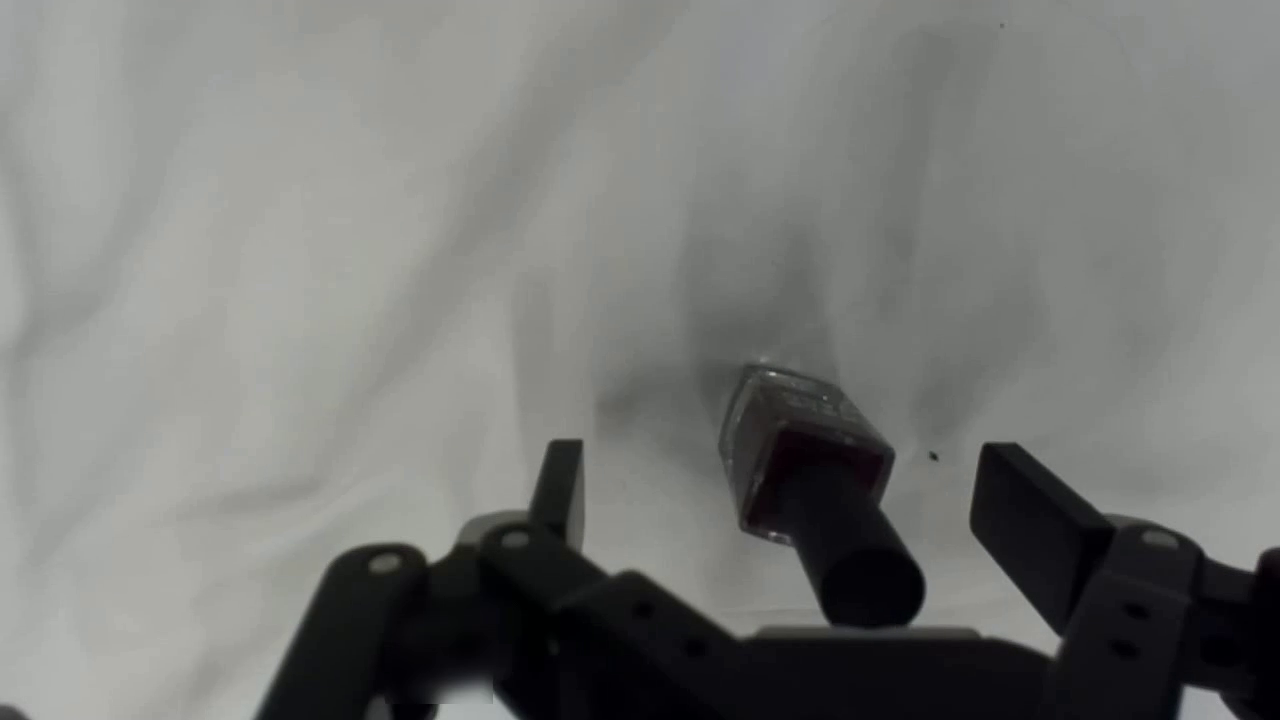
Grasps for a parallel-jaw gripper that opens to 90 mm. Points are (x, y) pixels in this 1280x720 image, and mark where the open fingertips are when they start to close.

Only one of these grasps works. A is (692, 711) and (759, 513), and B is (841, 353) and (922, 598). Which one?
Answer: B

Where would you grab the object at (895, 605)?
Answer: [[735, 546], [918, 461]]

